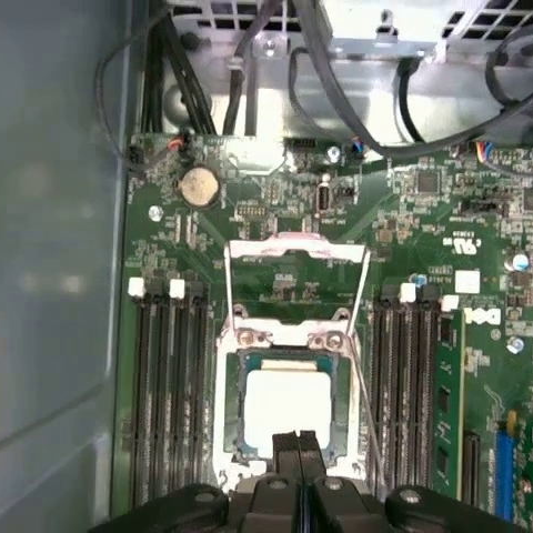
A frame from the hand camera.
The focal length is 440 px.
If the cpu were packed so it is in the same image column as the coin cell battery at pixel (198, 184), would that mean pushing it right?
no

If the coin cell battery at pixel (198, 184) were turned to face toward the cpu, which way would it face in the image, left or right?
right

